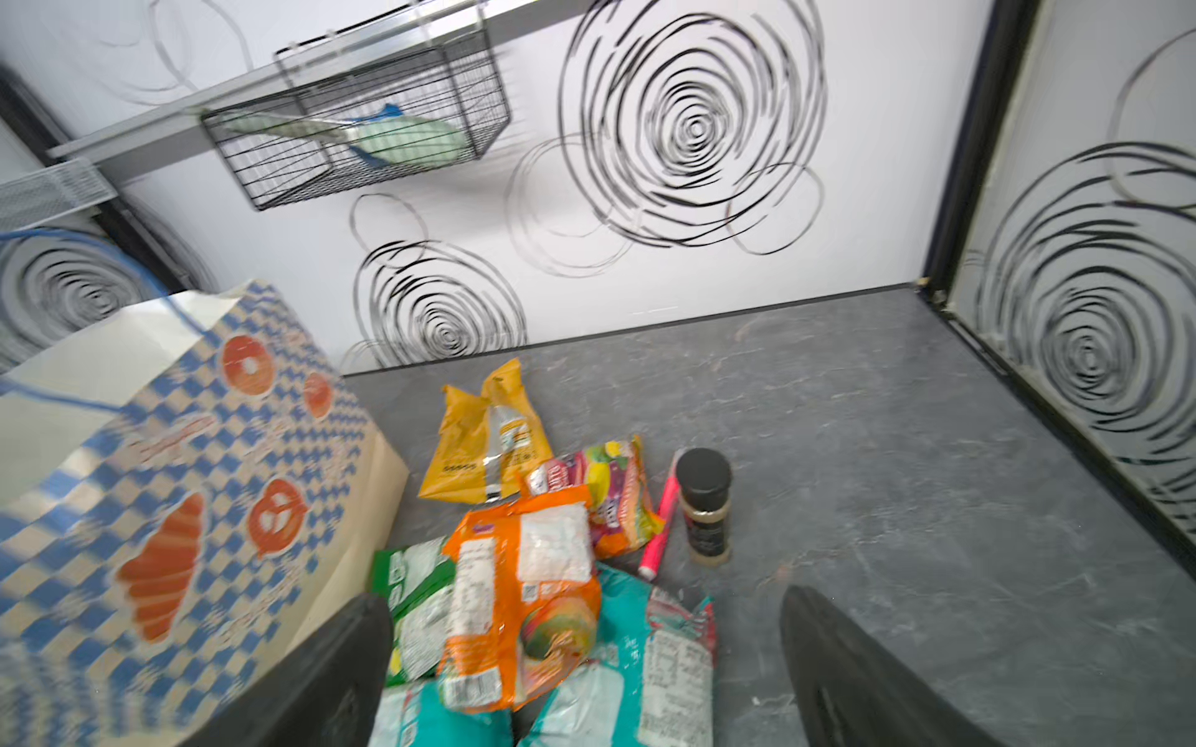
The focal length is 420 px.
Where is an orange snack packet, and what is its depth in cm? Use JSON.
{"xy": [525, 587], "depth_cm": 31.1}
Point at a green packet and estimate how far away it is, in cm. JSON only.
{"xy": [413, 574], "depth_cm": 39.4}
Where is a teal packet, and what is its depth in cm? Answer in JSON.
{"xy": [637, 698], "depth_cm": 27.1}
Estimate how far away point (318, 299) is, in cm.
75.5
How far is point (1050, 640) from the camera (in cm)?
27.3
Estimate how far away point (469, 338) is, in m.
0.759
